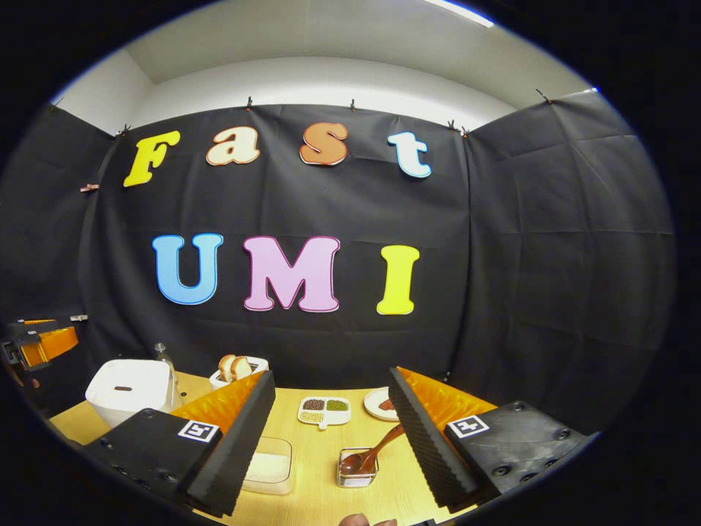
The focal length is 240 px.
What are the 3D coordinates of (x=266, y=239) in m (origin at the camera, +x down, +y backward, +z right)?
(-0.101, -0.850, -0.319)

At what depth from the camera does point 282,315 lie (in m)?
0.855

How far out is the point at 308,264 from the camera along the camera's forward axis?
88.0cm

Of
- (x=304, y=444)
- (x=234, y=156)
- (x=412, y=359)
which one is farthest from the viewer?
(x=412, y=359)

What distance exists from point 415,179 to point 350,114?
498 mm

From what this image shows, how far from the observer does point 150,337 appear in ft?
2.278

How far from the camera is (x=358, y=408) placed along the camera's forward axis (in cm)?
62.4

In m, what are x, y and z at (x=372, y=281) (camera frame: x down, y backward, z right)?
(0.083, -0.921, 0.086)

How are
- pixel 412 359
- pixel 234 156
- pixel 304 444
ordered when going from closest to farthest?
pixel 304 444 → pixel 234 156 → pixel 412 359

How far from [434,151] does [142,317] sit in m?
1.656

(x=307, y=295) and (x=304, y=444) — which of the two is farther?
(x=307, y=295)

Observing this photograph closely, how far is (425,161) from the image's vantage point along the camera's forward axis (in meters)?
1.017

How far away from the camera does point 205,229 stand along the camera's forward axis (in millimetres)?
792

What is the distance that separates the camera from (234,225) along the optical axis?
826mm

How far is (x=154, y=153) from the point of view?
0.680 metres

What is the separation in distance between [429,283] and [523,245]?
45.7 cm

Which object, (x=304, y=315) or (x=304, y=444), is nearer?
(x=304, y=444)

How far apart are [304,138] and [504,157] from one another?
37.16 inches

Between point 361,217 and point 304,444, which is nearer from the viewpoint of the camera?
point 304,444

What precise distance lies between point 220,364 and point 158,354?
328 millimetres

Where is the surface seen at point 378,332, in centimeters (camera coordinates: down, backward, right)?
(31.6, -91.4, 11.9)

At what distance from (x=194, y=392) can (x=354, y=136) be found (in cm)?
139.1

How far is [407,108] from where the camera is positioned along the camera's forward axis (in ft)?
3.501
